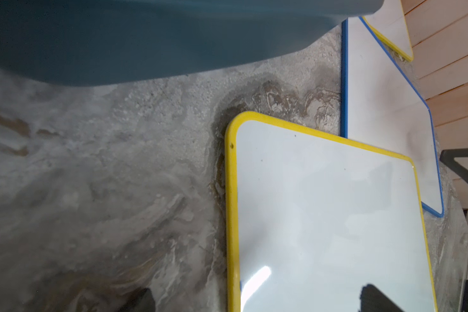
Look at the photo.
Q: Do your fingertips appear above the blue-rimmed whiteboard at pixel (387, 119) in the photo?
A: No
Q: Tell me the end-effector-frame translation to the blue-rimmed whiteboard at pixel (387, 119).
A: 17.9 centimetres to the right, 1.8 centimetres up, 23.2 centimetres forward
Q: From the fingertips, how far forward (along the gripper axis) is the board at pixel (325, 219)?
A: 7.8 centimetres
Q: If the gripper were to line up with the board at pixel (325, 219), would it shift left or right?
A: Right
